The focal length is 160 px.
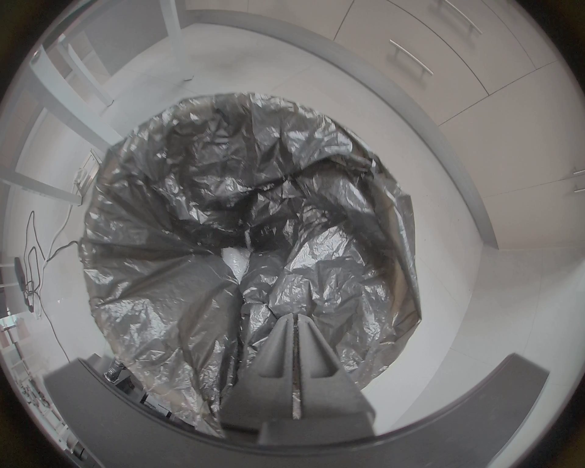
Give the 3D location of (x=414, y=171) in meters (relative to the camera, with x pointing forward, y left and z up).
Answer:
(0.437, -0.421, 0.215)

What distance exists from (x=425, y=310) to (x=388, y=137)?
610 millimetres

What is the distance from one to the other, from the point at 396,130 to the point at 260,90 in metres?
0.472

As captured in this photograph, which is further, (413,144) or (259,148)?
(413,144)

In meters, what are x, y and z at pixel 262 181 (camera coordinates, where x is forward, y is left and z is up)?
(0.115, 0.022, 0.040)

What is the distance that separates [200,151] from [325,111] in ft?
1.459

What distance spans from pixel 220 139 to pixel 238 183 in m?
0.036

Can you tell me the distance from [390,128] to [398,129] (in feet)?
0.164

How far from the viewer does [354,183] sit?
100 mm

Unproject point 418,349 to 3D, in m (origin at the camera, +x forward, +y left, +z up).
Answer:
(0.411, -0.483, -0.438)

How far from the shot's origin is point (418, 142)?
0.461 meters

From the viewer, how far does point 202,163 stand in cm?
9.7

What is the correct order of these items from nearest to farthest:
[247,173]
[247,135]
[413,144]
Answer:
[247,135]
[247,173]
[413,144]

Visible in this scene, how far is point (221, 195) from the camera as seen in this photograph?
0.118 m

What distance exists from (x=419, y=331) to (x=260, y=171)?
68.9 centimetres

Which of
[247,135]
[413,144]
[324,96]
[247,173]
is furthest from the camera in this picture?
[413,144]

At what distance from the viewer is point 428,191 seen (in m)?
0.449

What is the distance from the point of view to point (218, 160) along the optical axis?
0.327 feet

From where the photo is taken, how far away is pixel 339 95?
1.299 feet

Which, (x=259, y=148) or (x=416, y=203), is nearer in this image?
(x=259, y=148)

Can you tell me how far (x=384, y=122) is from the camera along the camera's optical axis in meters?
0.425

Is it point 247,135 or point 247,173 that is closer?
point 247,135

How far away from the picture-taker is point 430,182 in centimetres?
45.6
